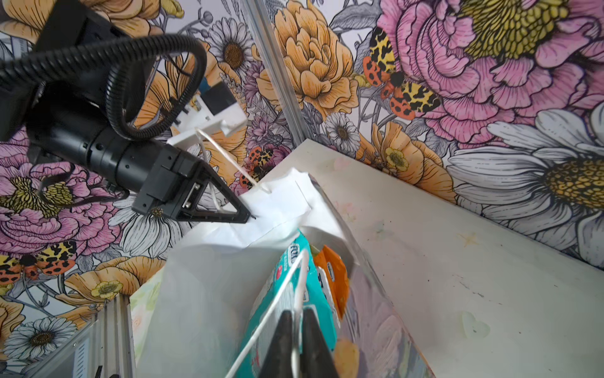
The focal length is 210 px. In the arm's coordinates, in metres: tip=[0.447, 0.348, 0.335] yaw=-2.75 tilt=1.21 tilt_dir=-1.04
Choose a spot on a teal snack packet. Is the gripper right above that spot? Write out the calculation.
Teal snack packet: pixel (259, 351)
Spot straight below the gripper: (368, 374)
Error right in the image ≈ -0.006 m
Error up in the image ≈ -0.014 m, ignoring height (the point only appears above the landing spot because of the viewpoint)
Image right, in the arm's axes = (cos(yaw), sin(yaw)) = (cos(-2.75), sin(-2.75)) = (-0.924, -0.382)
Image up, in the arm's axes = (-sin(yaw), cos(yaw)) = (0.382, -0.924)
Move = error right × image right + error up × image up = -0.006 × (-0.924, -0.382) + (-0.014) × (0.382, -0.924) = (0.000, 0.015) m
New position = tip + move = (0.447, 0.348) + (0.000, 0.015) = (0.447, 0.363) m
Length of the move = √(0.000² + 0.015²) = 0.015 m
Lined up (within 0.02 m)? 0.015 < 0.02, so yes
